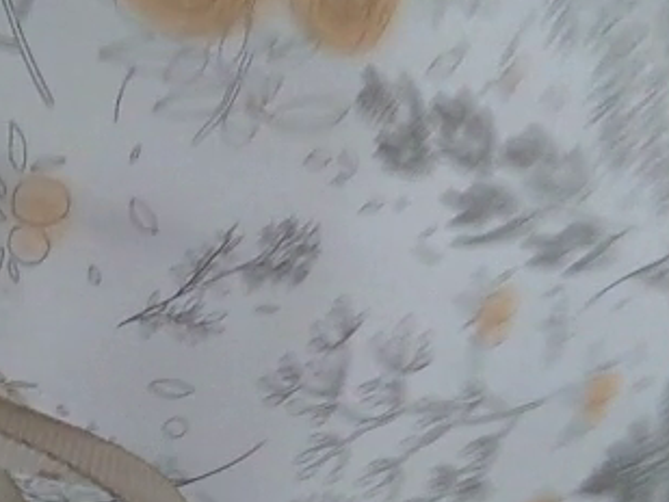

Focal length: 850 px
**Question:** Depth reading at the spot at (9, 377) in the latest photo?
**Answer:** Depth: 18.7 cm.

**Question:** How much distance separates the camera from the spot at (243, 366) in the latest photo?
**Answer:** About 21.9 cm from the camera.

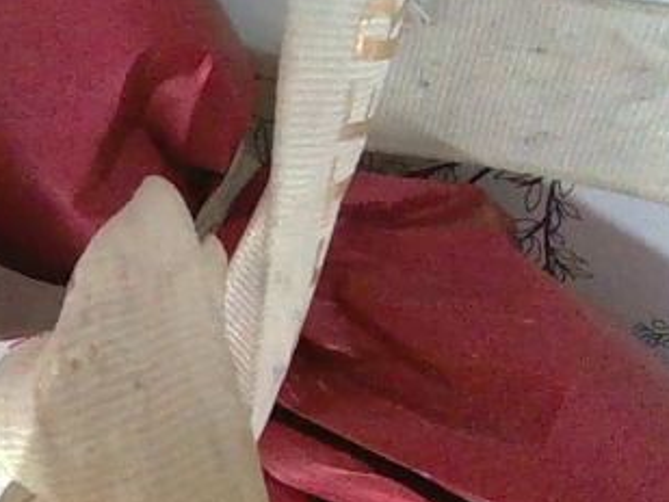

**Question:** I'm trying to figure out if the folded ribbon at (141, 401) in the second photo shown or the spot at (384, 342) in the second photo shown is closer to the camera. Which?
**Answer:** It's the folded ribbon at (141, 401) in the second photo shown.

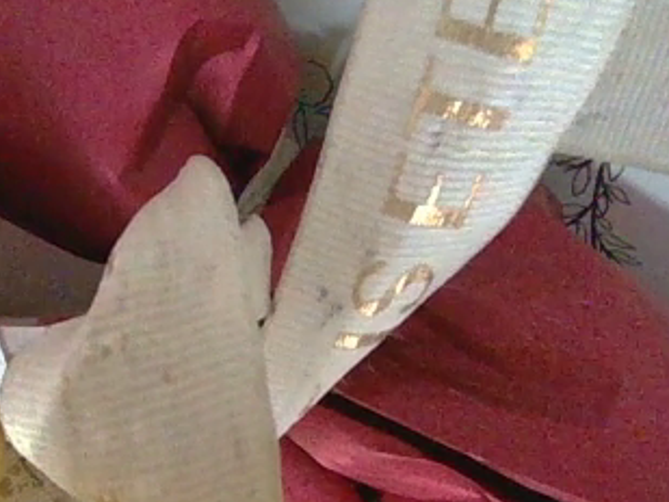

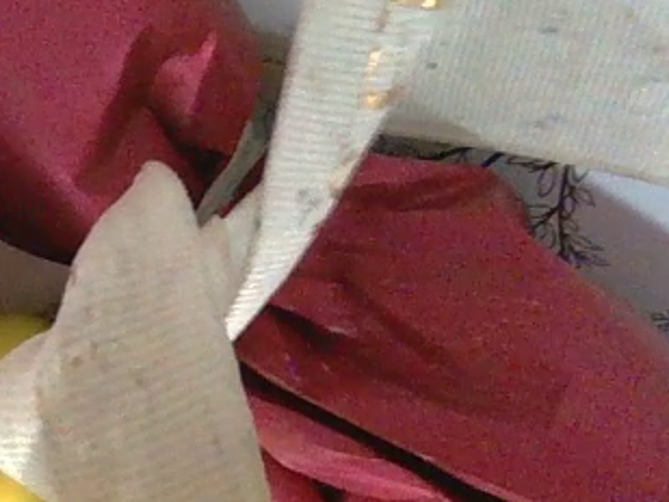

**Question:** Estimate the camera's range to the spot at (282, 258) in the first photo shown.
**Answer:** Somewhere near 21.7 cm.

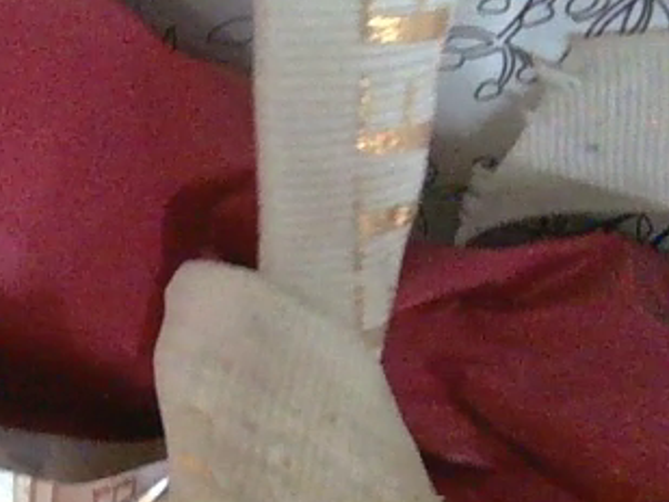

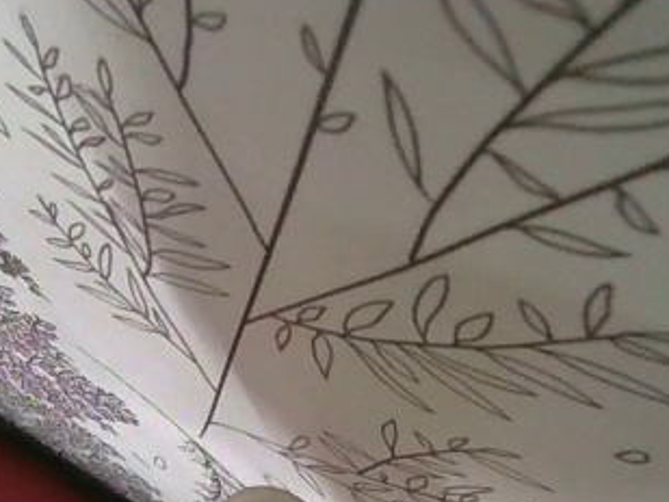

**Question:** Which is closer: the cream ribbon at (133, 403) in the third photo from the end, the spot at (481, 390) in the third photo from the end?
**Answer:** The cream ribbon at (133, 403) in the third photo from the end sits closer.

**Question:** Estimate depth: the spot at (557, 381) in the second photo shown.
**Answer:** The camera is 9.5 cm from the spot at (557, 381) in the second photo shown.

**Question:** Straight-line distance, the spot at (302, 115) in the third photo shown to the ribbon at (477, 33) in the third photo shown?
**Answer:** Best guess: 7.0 cm.

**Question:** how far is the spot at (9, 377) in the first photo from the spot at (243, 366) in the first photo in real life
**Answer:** I get 6.0 cm.

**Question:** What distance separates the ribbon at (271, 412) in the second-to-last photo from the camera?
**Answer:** About 7.8 cm from the camera.

